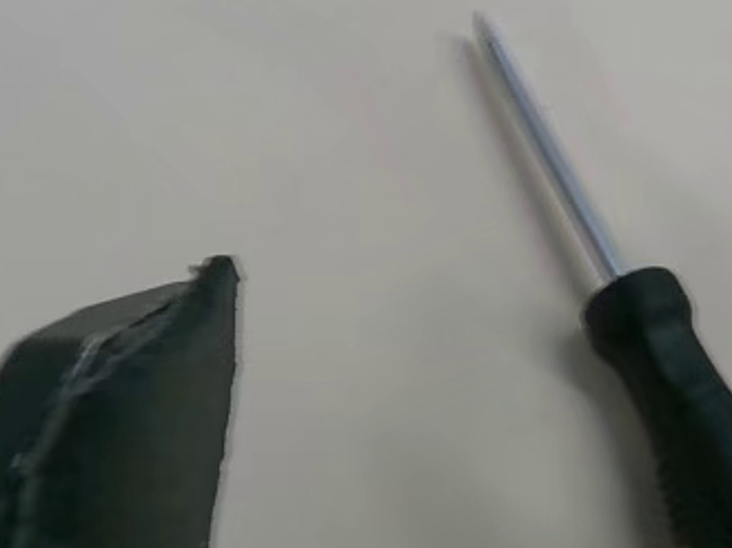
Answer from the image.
### what is distance between the point at (619, 531) and the point at (495, 358)
In cm, please. Number only.
3.4

### Between the point at (480, 176) and the point at (631, 249), how far is it (cm)? Number only.
3.1

### What distance separates the point at (631, 249) from the camera (cm)? Number only.
14.7

### i need the depth for the point at (642, 440)
In cm, please. Number only.
13.3

### Estimate how far from the lens the point at (600, 411) is. In cm, please. Number only.
13.6

### farther from camera: the point at (469, 540) or the point at (480, 176)?
point at (480, 176)

### Find the distance between the point at (619, 531) and the camera. In cm, please. Number only.
12.6

